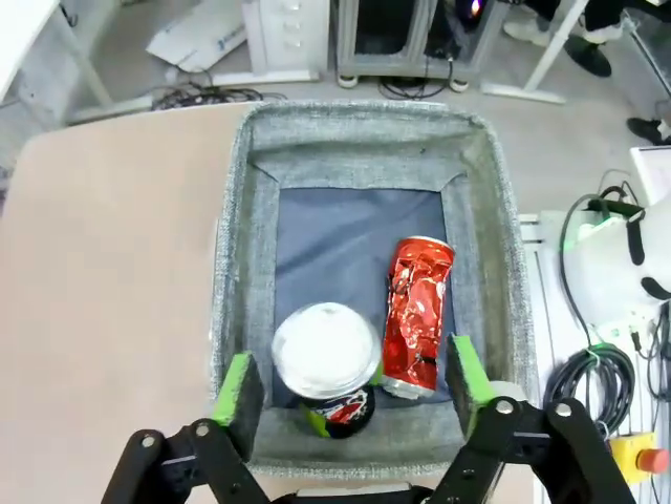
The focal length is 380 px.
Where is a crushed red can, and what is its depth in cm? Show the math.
Location: (423, 259)
Edges: (403, 396), (425, 237)
Size in pixels = sqrt((425 - 403)^2 + (396 - 237)^2) = 161 px
True size ≈ 12.5 cm
Depth = focal length * true size / size in pixels = 380 * 12.5 / 161 = 29.5 cm
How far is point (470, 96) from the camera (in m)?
1.501
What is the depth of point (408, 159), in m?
0.356
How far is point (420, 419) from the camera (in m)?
0.293
